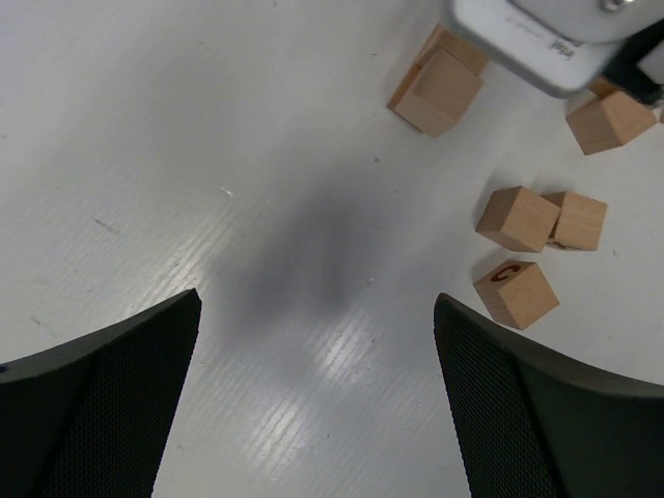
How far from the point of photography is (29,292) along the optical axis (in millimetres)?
219

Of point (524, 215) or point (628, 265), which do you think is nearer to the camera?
point (524, 215)

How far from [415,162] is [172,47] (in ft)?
0.51

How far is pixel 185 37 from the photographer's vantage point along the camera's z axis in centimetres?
22.9

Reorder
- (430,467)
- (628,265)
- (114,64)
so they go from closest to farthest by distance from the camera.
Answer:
(114,64)
(430,467)
(628,265)

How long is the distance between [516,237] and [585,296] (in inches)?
3.44

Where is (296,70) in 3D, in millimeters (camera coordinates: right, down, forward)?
(-20, -107, 239)

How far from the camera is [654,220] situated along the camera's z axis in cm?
28.1

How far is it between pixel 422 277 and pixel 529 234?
2.61 inches

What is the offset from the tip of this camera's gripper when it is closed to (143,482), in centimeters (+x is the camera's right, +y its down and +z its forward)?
(-4.4, 4.4, -4.2)

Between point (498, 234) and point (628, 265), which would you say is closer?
point (498, 234)

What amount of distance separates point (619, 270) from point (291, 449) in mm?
250

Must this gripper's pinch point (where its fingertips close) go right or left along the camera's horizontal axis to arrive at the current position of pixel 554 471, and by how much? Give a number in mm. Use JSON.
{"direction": "right", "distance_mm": 44}

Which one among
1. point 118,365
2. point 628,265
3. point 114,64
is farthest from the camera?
point 628,265

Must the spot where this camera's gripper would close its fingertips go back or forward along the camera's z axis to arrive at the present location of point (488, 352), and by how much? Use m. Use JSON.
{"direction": "back", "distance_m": 0.053}

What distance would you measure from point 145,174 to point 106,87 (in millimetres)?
52

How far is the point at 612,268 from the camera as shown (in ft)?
0.91

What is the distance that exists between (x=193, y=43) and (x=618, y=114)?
0.835 feet

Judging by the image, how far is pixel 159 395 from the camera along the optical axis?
0.12m

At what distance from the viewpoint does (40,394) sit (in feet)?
0.23

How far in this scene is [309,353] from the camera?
0.24 metres

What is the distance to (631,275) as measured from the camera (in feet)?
0.92

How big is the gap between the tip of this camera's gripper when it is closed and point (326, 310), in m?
0.10

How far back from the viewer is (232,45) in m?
0.23

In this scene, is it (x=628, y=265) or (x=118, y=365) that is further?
(x=628, y=265)

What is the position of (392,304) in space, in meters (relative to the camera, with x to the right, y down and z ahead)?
(0.039, 0.033, 0.252)

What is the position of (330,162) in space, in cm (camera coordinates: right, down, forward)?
(0.0, -5.3, 24.4)
